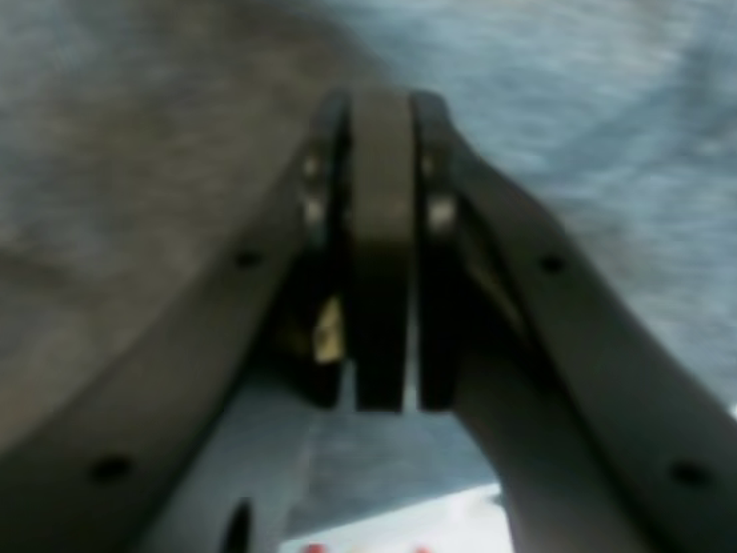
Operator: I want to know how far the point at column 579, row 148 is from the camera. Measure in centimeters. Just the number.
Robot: 17.9
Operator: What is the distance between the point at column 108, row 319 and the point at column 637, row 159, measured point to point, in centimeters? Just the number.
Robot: 13.6
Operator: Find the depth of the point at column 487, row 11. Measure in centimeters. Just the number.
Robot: 17.3
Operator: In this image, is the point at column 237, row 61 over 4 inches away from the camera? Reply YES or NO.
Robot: YES
